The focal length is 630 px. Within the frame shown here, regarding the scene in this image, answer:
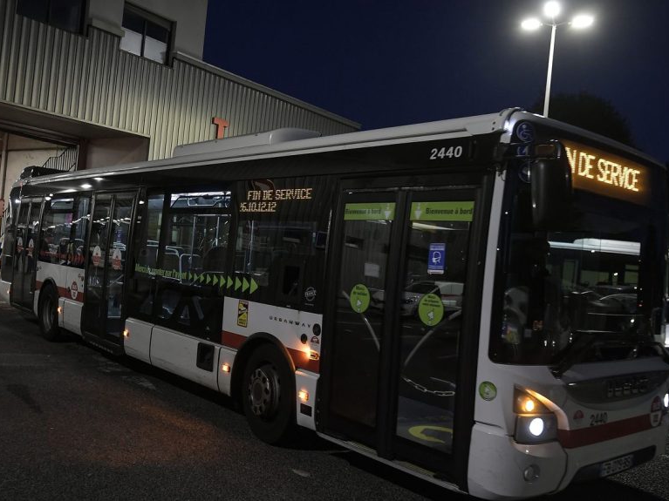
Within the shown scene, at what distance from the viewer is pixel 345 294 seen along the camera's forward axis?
211 inches

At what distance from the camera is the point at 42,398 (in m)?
6.90

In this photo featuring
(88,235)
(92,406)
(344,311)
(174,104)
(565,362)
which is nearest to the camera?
(565,362)

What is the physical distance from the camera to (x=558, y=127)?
15.1ft

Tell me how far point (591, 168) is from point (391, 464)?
264cm

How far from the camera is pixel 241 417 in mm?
6898

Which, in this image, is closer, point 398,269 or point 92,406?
point 398,269

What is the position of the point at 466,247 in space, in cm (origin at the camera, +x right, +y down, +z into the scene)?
(93, -2, 448)

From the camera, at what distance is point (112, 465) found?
5.08 meters

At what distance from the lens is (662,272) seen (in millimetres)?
5235

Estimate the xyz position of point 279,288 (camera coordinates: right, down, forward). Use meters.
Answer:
(-0.53, 0.37, 6.06)

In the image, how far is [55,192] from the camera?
437 inches

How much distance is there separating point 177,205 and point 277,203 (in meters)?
1.98

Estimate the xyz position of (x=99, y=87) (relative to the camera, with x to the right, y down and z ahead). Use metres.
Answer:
(-6.57, -4.57, 17.51)

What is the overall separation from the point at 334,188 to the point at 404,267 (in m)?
1.18

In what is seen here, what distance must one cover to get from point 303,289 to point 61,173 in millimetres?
7852

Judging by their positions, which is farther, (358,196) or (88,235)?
(88,235)

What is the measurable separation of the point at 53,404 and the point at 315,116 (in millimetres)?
20003

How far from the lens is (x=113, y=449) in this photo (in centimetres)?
547

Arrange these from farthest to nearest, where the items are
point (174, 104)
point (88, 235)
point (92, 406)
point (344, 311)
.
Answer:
point (174, 104)
point (88, 235)
point (92, 406)
point (344, 311)

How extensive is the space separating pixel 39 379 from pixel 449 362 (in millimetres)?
5628

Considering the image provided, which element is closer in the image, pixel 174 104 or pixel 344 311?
pixel 344 311

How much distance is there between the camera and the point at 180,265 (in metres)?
7.45
